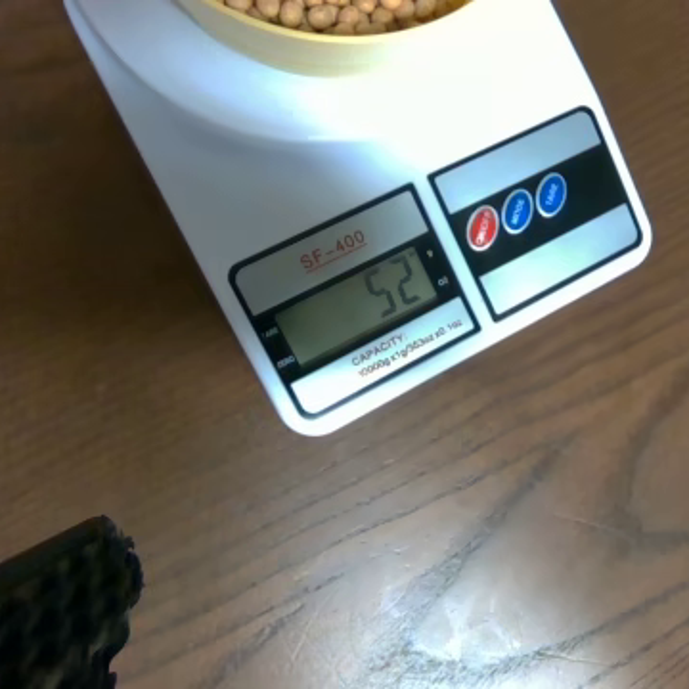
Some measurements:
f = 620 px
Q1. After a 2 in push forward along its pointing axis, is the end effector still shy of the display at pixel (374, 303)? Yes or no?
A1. Yes

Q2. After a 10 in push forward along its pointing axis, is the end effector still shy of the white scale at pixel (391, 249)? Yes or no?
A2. No

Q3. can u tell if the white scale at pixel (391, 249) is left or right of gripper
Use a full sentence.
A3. Aligning the TCP with the white scale at pixel (391, 249) requires a shift to the left.

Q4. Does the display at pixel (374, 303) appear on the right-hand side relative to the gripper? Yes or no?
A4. No

